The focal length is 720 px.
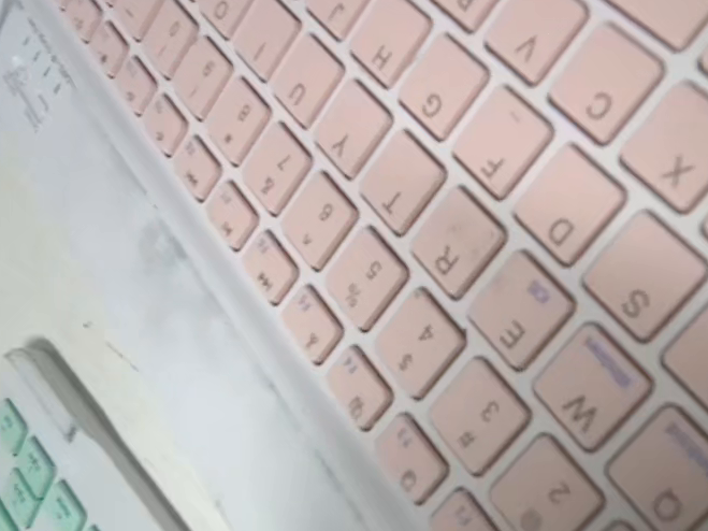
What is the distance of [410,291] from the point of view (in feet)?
0.452

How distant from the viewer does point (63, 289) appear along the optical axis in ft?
0.651

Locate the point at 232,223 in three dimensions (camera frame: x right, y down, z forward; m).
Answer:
(-0.026, -0.008, 0.165)

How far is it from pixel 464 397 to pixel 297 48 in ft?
0.265

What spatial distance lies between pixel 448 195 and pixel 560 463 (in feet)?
0.164

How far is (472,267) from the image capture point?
0.131 metres

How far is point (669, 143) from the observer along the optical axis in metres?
0.114

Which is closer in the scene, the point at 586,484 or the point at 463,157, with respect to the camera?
the point at 586,484

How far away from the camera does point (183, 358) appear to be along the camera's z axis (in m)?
0.167

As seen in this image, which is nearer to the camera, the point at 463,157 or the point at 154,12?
the point at 463,157

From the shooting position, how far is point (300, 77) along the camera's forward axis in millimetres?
161

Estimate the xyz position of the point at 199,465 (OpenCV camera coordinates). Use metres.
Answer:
(-0.034, 0.042, 0.160)

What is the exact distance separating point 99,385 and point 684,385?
13.8 cm

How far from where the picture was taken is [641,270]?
113 mm

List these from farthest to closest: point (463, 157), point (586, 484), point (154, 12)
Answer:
point (154, 12), point (463, 157), point (586, 484)

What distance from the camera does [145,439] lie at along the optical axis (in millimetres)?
170

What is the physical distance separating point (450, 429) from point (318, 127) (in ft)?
0.215

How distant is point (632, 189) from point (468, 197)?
0.029 metres

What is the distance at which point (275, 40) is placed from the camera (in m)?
0.167

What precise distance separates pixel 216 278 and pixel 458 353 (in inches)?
2.46

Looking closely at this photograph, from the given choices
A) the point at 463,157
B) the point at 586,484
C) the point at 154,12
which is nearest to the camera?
the point at 586,484

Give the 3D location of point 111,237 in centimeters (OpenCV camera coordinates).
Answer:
(-6.0, -0.6, 18.9)

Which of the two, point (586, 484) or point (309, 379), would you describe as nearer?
point (586, 484)
